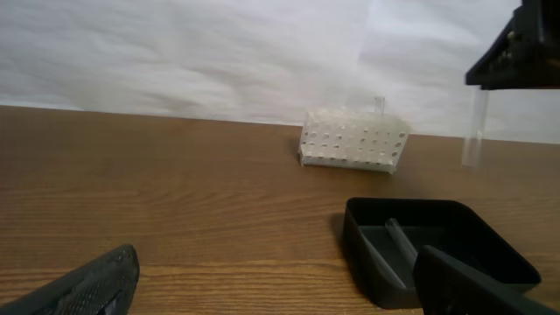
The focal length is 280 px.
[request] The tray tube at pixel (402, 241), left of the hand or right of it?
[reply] right
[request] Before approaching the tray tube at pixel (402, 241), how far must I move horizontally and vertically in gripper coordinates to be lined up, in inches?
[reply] 5.9 inches to the right, 7.1 inches down
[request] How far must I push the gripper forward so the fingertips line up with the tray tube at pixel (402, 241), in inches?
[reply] roughly 8.4 inches
